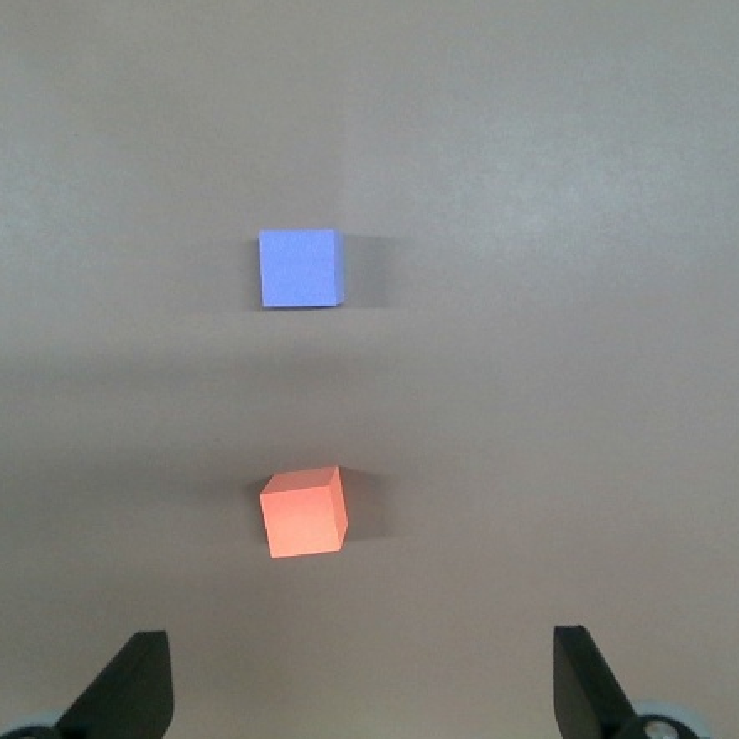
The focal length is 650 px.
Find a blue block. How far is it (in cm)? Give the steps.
Location: (303, 261)
Edge pixels: (261, 268), (343, 268)
Size in the image = 343 - 261 = 82 px
True size ~ 6.6 cm
Depth = focal length * true size / size in the image = 650 * 6.6 / 82 = 52.3 cm
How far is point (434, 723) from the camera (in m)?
0.676
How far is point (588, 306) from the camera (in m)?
0.580
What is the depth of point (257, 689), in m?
0.672
